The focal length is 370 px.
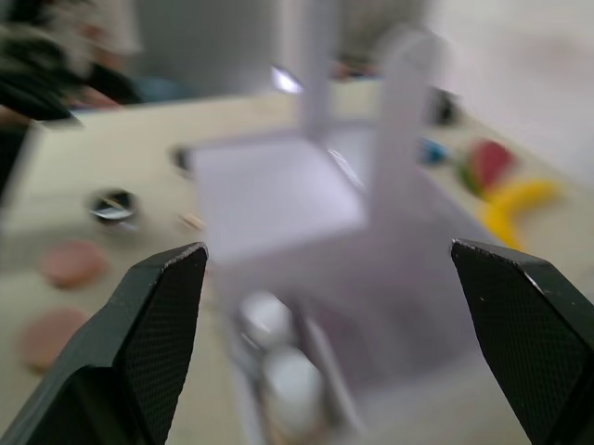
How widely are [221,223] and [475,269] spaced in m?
0.190

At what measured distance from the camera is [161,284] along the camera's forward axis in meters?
0.070

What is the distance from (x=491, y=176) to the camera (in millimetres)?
520

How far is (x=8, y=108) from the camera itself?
0.272 meters

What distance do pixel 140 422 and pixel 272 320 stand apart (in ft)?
0.503

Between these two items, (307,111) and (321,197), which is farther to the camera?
(307,111)

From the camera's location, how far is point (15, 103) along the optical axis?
0.270 meters

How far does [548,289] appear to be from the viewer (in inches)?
2.61

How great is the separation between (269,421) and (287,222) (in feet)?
0.404

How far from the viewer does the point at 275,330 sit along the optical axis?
0.698 ft

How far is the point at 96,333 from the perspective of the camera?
59 millimetres

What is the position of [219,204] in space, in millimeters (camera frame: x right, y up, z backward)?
(-58, 11, -271)

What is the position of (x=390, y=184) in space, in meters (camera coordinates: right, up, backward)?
(0.062, 0.024, -0.248)

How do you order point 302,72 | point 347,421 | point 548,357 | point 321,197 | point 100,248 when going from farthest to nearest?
point 100,248 → point 302,72 → point 321,197 → point 347,421 → point 548,357

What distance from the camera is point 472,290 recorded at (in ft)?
0.302

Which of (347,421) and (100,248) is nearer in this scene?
(347,421)

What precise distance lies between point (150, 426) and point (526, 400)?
71 millimetres

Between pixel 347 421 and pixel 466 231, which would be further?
pixel 466 231

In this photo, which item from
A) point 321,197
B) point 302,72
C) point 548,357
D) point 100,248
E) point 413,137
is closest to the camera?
point 548,357

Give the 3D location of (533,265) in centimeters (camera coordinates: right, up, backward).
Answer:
(4.7, -0.9, -7.3)

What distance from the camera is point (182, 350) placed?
0.259 ft

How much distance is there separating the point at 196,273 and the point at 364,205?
179 millimetres

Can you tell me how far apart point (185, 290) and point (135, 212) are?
0.403m
